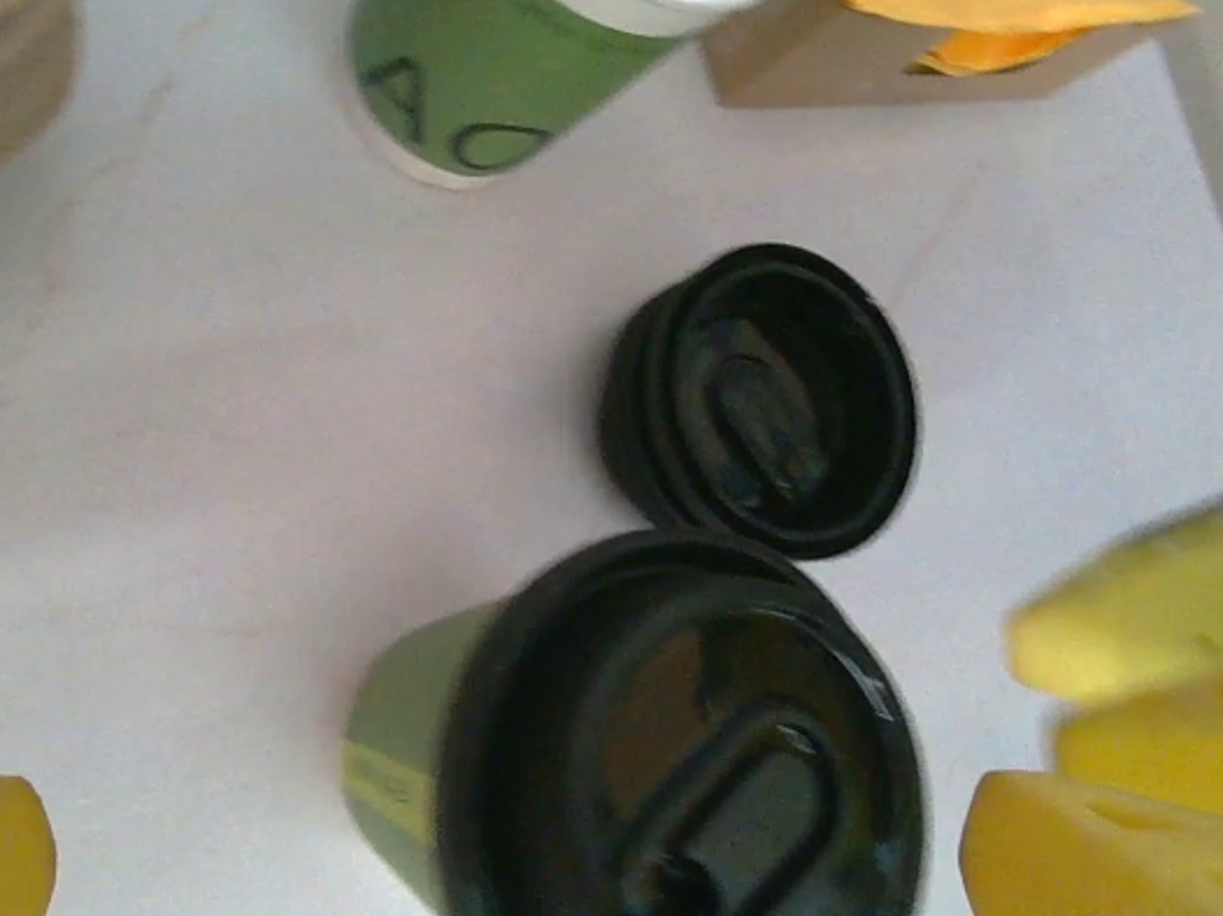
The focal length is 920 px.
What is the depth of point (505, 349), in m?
0.271
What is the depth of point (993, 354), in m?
0.371
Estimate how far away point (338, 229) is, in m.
0.255
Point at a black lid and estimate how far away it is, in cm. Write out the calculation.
Location: (759, 403)
Endpoints: (615, 359), (915, 431)
Apparent size = √((915 − 615)² + (431 − 359)²) = 309 px
Physical size ≈ 9.2 cm
Distance from the camera = focal length × physical size ÷ apparent size = 920 × 9.2 ÷ 309 = 27.4 cm
